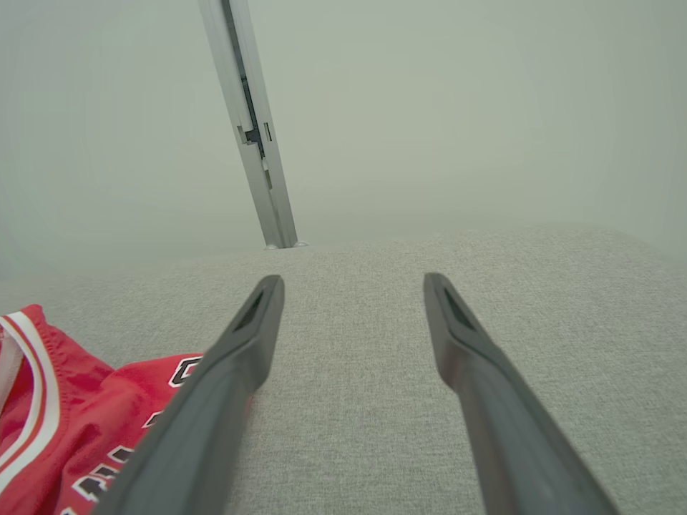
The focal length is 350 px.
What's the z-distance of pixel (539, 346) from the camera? 267mm.
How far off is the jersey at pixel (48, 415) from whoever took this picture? 200mm.
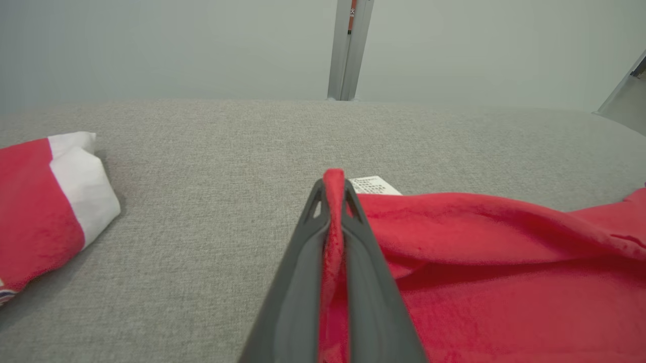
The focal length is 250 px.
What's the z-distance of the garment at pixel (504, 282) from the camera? 150mm.
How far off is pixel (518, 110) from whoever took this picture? 396mm.
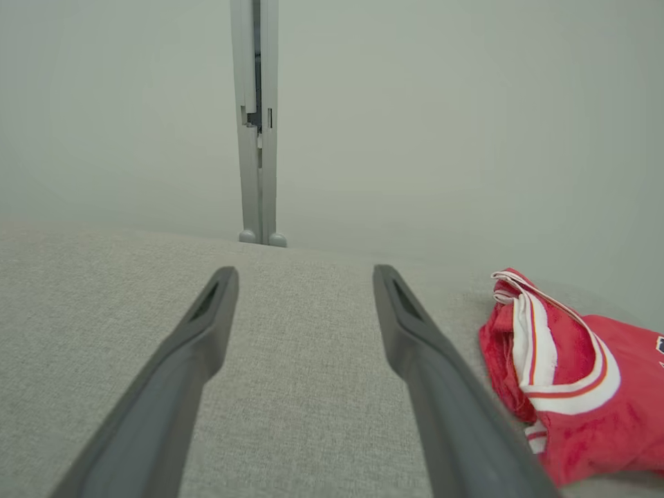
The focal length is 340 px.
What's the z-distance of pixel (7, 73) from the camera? 621mm.
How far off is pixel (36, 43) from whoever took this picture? 590mm.
